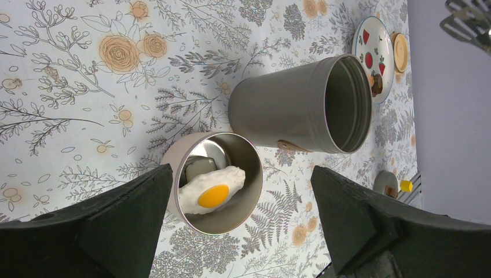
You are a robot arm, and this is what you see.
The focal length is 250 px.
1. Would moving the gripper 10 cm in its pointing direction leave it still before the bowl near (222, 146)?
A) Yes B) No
A
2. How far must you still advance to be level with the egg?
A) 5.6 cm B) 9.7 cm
A
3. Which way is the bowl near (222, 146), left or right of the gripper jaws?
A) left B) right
A
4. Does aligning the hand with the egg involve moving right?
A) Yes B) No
B
